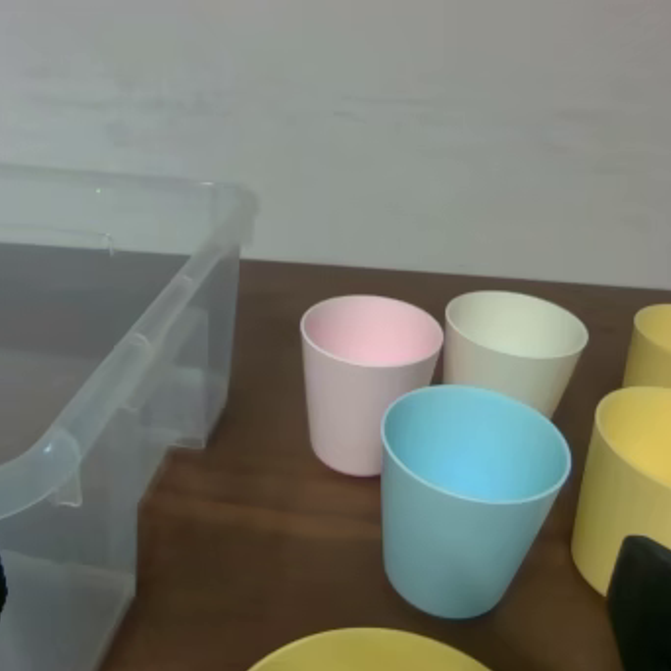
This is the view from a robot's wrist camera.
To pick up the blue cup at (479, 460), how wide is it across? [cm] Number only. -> 6.8
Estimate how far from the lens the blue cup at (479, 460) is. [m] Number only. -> 0.307
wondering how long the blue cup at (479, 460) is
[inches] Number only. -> 4.0
